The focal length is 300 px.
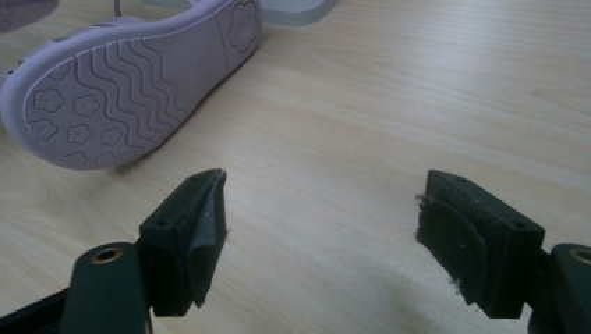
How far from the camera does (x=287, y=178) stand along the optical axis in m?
0.164

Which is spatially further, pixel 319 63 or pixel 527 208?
pixel 319 63

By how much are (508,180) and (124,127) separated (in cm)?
19.9

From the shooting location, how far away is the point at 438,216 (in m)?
0.086

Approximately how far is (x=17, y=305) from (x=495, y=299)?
0.192 meters

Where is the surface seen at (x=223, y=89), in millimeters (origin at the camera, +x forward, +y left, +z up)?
(221, 52, 56)

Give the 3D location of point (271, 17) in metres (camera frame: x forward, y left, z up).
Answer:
(0.269, 0.021, 0.133)

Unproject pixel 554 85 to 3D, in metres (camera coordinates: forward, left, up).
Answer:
(0.177, -0.152, 0.048)

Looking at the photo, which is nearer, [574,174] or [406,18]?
[574,174]

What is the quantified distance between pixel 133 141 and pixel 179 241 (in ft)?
0.428

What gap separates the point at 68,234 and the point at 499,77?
26.7 cm

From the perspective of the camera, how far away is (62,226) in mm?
166

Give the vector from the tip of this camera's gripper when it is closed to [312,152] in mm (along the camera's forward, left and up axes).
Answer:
(60, -1, 15)

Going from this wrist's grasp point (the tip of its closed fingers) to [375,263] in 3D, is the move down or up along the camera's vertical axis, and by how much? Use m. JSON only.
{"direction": "down", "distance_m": 0.035}

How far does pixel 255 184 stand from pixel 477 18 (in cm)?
21.3

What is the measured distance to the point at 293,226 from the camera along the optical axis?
146mm

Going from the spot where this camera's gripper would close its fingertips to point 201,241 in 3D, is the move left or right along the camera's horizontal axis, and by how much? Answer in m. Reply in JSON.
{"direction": "left", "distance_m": 0.032}

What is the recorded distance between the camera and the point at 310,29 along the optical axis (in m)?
0.255

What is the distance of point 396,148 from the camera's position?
16.6 cm

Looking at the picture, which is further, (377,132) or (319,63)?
(319,63)

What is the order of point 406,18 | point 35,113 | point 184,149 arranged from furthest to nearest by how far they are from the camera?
point 406,18 > point 184,149 > point 35,113

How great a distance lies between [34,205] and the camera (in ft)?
0.587

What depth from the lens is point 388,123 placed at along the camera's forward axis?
17.8cm

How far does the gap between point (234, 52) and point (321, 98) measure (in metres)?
0.074

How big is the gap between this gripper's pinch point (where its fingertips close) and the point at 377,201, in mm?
48

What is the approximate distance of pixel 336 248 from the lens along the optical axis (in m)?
0.136

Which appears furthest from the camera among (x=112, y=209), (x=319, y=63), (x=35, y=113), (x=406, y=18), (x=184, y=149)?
(x=406, y=18)
